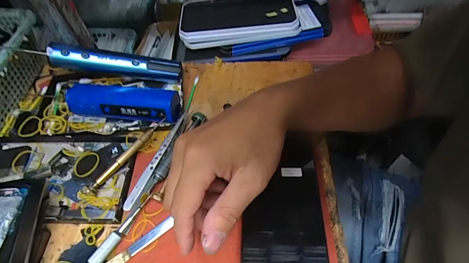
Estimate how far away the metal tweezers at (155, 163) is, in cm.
31.2
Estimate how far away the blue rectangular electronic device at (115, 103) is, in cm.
34.1
